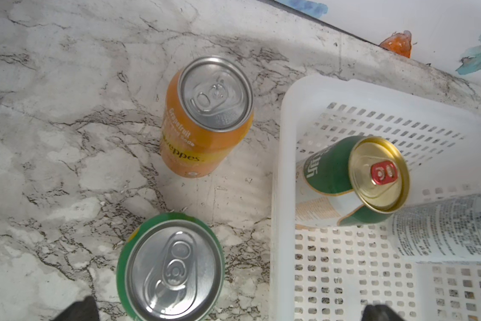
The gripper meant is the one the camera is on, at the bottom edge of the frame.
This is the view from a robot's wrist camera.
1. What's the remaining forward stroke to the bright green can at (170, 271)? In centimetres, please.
About 5.3 centimetres along the axis.
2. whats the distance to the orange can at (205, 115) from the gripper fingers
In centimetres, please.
12.2 centimetres in a straight line.
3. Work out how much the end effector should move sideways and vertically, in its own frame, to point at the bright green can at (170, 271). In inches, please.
It's 1.3 inches left and 1.5 inches down in the gripper's frame.
